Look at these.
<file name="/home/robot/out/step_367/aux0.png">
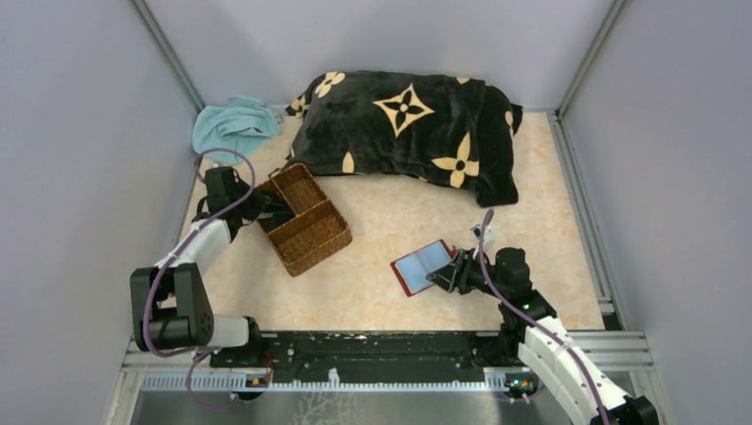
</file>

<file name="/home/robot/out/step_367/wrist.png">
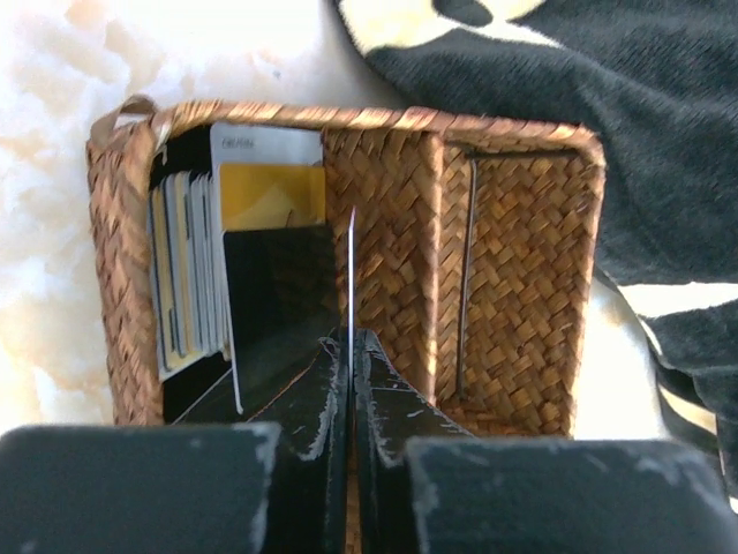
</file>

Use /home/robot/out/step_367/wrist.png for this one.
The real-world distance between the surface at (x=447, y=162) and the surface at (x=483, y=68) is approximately 7.0 cm.
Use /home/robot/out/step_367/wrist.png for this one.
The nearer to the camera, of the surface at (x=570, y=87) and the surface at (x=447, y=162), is the surface at (x=570, y=87).
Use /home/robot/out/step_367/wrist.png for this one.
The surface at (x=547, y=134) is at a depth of 19.3 cm.
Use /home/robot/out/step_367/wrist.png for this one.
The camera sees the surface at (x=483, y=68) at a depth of 20.0 cm.
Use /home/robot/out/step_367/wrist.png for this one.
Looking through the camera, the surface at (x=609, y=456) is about 3.3 cm away.
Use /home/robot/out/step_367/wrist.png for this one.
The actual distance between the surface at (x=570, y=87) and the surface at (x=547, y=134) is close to 2.3 cm.
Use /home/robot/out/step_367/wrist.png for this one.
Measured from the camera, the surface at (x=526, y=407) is 26.3 cm away.
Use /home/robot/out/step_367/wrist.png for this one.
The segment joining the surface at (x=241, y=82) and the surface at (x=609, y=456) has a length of 20.1 cm.
